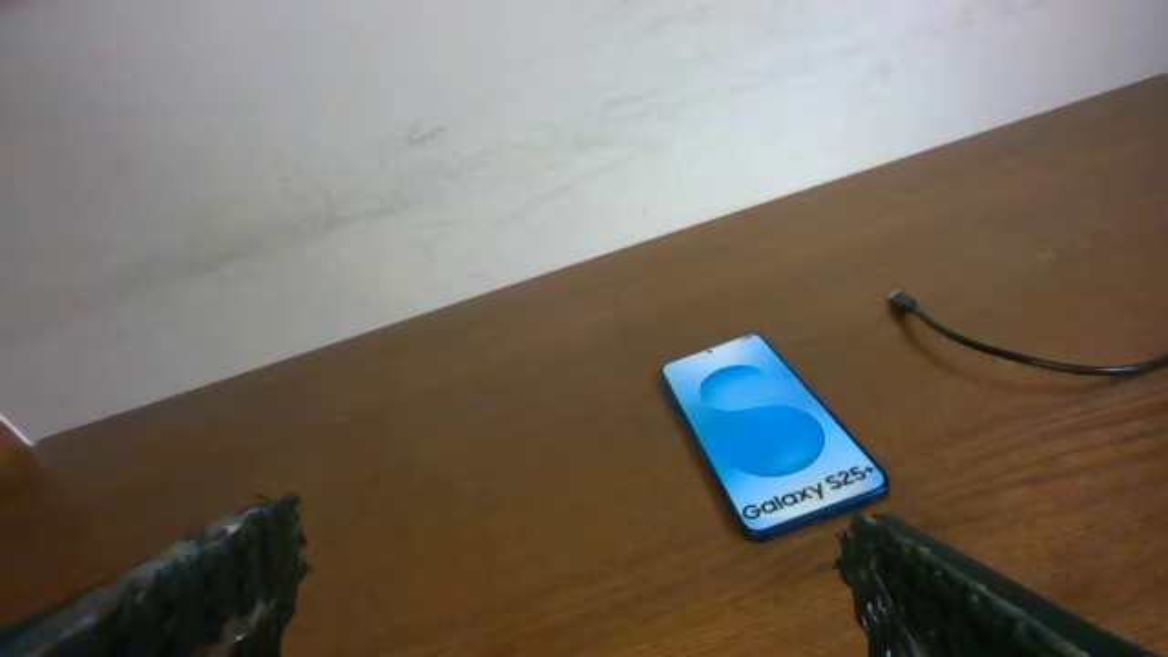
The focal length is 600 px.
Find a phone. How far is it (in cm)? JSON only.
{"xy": [796, 473], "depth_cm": 30.5}
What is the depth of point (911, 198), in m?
0.548
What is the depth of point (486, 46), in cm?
52.4
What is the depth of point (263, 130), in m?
0.530
